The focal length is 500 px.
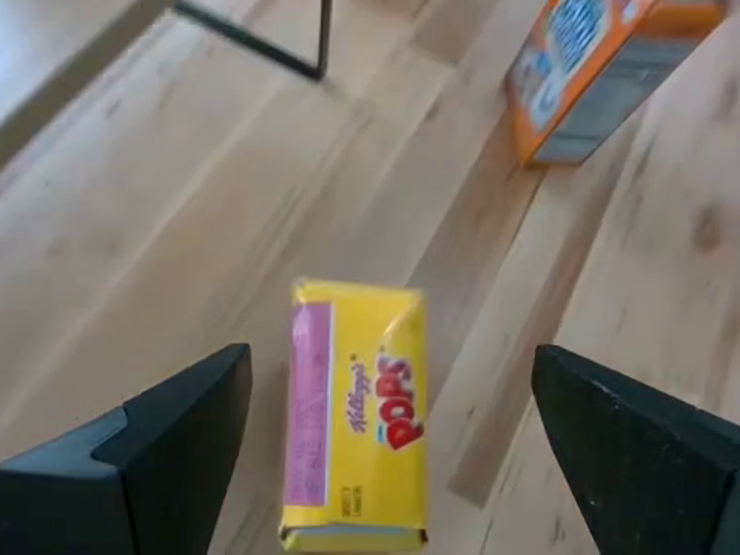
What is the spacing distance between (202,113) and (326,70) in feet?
0.283

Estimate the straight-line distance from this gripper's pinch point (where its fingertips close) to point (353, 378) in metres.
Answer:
0.031

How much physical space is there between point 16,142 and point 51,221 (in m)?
0.159

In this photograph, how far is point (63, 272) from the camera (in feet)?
0.868

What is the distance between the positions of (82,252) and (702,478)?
291 millimetres

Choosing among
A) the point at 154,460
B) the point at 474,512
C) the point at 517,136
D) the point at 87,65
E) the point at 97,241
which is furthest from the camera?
the point at 517,136

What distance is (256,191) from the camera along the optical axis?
0.298m

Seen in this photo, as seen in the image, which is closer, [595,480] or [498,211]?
[595,480]

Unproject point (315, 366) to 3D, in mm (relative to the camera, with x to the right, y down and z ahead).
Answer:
(-15, 25, 138)

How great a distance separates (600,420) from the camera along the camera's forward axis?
8.4cm

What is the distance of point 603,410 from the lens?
83mm

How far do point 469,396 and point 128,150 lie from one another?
245 mm

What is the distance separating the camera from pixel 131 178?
290 mm

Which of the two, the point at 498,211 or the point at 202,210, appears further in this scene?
the point at 498,211

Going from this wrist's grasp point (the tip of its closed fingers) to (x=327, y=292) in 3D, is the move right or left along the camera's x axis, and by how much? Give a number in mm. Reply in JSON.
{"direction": "left", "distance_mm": 19}

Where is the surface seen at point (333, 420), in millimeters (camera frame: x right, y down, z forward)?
(-10, 38, 132)

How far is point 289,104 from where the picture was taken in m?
0.324

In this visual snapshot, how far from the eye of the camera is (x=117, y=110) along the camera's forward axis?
30.5cm

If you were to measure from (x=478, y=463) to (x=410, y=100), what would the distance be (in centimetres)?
23.0

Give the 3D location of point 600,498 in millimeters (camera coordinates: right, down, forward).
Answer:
(39, 37, 84)

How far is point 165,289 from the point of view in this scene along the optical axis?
26.9 cm

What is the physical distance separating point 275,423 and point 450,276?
0.421 feet

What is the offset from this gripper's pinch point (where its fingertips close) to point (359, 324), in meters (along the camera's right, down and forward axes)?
(-0.009, -0.006, 0.035)

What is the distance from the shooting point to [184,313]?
0.266 m

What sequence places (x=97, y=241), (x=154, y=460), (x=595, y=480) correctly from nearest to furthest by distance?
1. (x=154, y=460)
2. (x=595, y=480)
3. (x=97, y=241)

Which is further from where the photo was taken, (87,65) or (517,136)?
(517,136)

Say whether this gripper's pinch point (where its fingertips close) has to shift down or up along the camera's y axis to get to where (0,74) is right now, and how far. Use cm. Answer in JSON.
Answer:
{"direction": "up", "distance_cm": 7.6}
